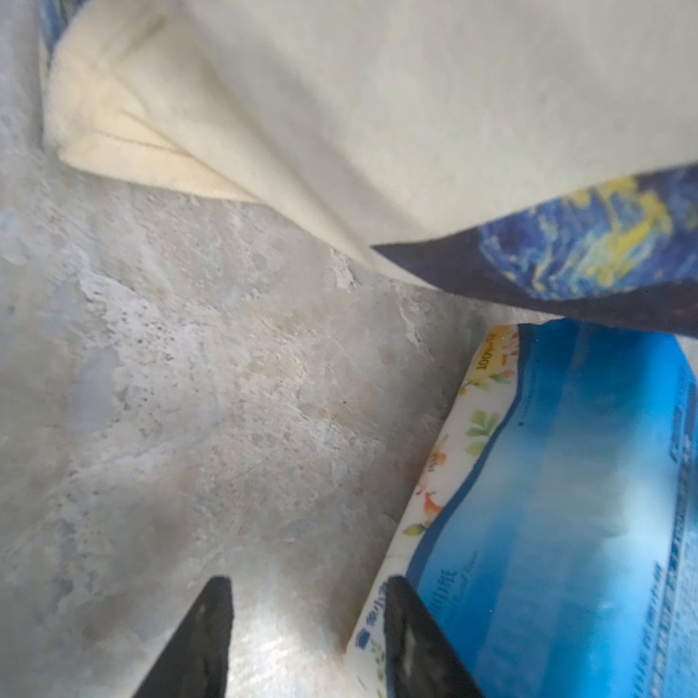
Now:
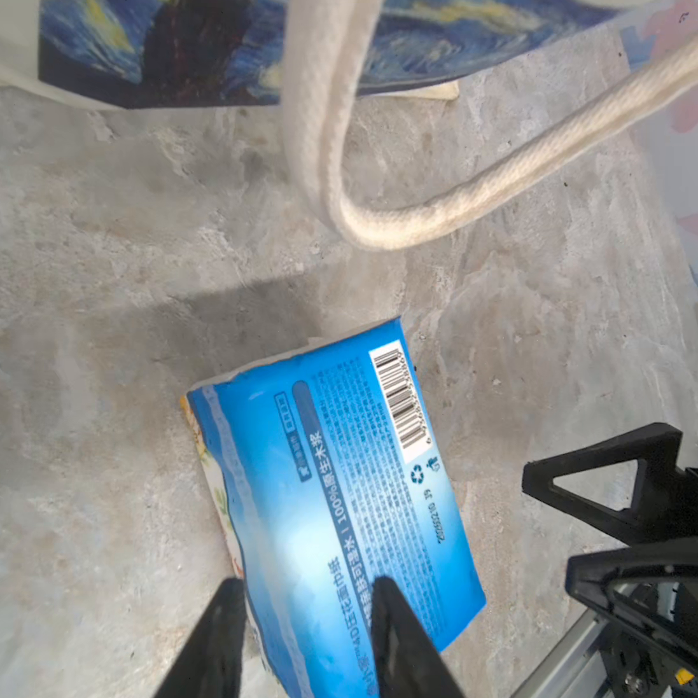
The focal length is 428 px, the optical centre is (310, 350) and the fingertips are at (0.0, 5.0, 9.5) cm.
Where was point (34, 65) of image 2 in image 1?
[394, 241]
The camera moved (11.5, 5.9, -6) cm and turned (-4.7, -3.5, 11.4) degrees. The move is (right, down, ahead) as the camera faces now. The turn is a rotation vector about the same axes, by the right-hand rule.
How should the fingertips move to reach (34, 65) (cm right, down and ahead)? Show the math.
Same point in image 1: (394, 241)
Lens distortion: small
Corrected for the turn = (394, 241) rotated by (4.7, 3.5, -11.4) degrees = (396, 183)
Parallax in x = 396 - 34 = 362 px
Pixels from centre = 396 - 310 = 86 px
Depth = (focal length * move right - pixels from centre * move ahead) / parallax = (428 * 11.5 - 86 * (-6)) / 362 = (4922 - (-516)) / 362 = 5438 / 362 = 15.0 cm
Right of the camera ~ -9.7 cm
Down from the camera ~ -9.4 cm
From the fingertips = (right, down, depth) - fingertips = (-9.7, -9.4, 15.0) - (0.0, 5.0, 9.5) = (-9.7, -14.4, 5.5) cm
Between the fingers? no
